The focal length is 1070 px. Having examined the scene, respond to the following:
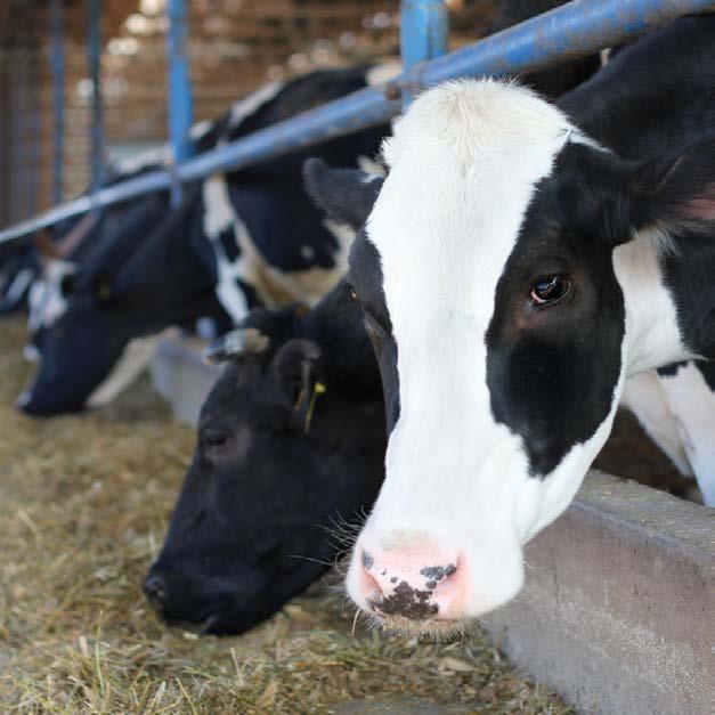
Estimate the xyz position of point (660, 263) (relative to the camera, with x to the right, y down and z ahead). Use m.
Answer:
(0.59, -0.18, 2.09)

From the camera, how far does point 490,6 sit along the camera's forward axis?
762 centimetres

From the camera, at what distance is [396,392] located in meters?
1.93

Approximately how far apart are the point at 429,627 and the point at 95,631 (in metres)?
1.55

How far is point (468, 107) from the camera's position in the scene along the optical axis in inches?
79.3

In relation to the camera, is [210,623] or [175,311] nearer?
[210,623]

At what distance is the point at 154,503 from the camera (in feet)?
13.7

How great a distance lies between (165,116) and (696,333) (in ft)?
57.1

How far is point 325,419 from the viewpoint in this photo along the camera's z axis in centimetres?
311

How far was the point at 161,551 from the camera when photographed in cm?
322

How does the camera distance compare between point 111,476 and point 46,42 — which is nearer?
point 111,476

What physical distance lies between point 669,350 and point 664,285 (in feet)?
0.58

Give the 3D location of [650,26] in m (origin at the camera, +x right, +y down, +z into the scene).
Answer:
(0.60, -0.68, 2.20)

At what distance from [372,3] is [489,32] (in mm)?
8145

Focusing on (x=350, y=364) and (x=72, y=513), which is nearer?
(x=350, y=364)

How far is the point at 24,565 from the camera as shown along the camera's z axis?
348 centimetres

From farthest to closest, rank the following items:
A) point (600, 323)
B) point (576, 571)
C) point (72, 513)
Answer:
point (72, 513) → point (576, 571) → point (600, 323)

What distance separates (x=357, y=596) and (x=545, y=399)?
0.46m

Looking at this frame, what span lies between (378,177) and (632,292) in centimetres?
65

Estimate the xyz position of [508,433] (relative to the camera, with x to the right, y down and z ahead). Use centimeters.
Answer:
(25, 13, 179)

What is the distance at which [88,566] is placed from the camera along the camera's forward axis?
3473mm

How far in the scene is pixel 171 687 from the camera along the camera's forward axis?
2.49 metres

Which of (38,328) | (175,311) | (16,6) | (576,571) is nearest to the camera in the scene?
(576,571)
